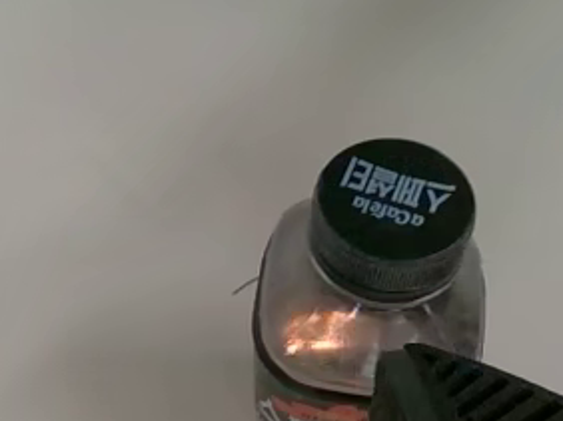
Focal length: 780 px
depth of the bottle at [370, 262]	18.4 centimetres.
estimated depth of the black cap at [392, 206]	18.8 centimetres.
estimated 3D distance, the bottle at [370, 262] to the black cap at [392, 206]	1.6 centimetres.
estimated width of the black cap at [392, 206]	3.8 centimetres.
